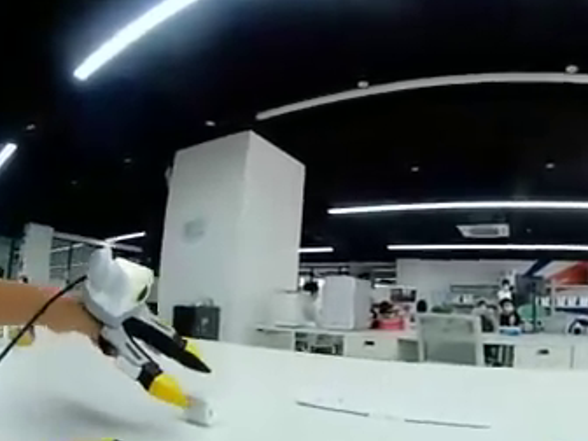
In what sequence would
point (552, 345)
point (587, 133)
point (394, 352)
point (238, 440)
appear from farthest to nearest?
point (587, 133) > point (394, 352) > point (552, 345) > point (238, 440)

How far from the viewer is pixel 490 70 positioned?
249.1 centimetres

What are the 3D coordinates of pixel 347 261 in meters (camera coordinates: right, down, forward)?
(0.778, 0.596, 5.324)

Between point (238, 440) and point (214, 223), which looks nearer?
point (238, 440)

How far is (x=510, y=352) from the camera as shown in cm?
193.3

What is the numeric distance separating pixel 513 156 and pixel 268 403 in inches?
160.82

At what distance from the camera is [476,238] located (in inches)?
192.26

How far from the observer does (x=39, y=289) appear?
369 millimetres

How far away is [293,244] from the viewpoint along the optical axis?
4.005 metres

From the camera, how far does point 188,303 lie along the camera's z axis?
10.996ft

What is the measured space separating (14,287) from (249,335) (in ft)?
9.932

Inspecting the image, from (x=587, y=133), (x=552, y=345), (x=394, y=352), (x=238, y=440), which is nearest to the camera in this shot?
(x=238, y=440)

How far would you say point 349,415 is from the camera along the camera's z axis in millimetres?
470

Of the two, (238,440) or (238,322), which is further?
(238,322)

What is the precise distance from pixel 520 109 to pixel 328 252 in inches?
133.85

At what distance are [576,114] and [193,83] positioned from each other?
3502 millimetres

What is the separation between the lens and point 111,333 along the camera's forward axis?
1.268 ft

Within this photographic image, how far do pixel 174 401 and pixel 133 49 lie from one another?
298.4 centimetres

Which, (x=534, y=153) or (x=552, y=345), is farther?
(x=534, y=153)

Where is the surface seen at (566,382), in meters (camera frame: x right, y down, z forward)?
(0.588, 0.327, 0.580)

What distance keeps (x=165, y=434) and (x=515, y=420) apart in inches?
18.30

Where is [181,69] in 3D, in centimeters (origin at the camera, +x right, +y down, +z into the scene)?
(-96.5, -131.3, 286.1)

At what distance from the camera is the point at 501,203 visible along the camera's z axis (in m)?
4.463
